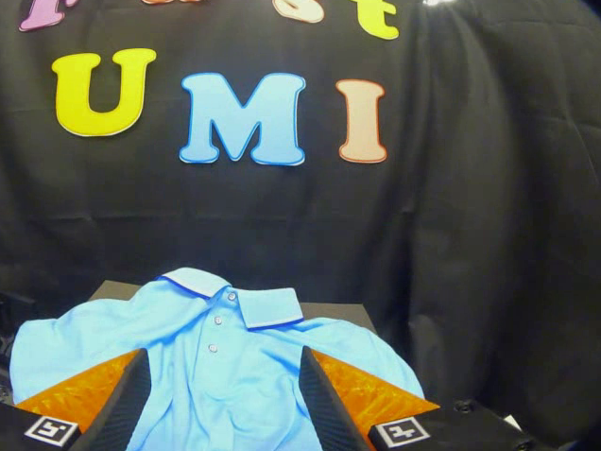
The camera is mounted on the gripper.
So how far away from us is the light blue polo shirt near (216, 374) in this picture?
Approximately 21.7 centimeters.
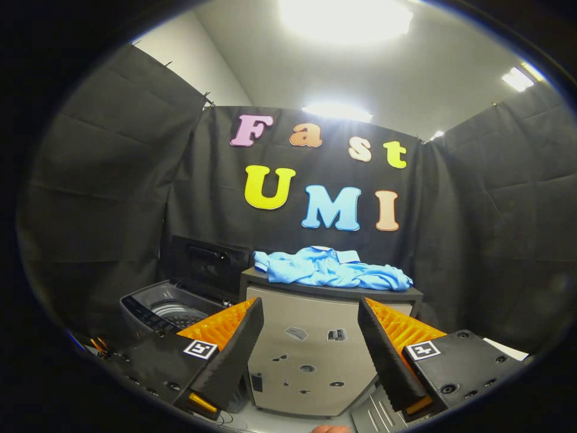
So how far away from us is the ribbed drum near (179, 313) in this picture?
Approximately 59.3 centimeters.
